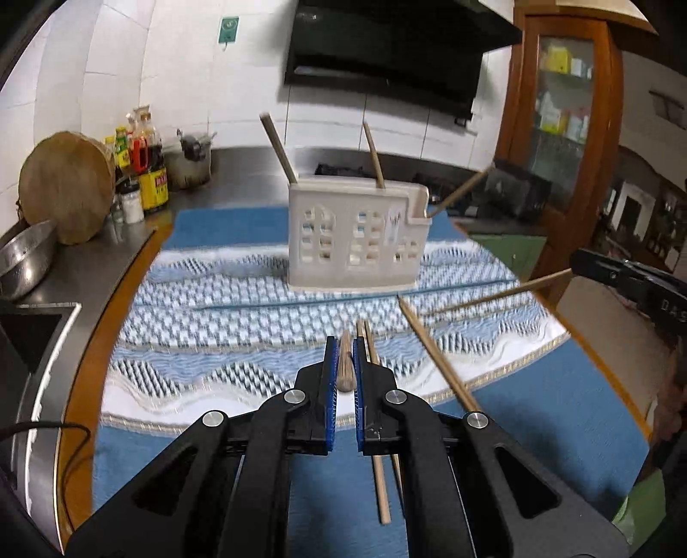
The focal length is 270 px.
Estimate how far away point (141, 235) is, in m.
0.481
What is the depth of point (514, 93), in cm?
100.5
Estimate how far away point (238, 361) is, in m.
0.254
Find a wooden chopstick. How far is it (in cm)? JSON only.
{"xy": [468, 401], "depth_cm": 23.7}
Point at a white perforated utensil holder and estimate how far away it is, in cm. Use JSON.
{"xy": [356, 235], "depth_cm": 32.7}
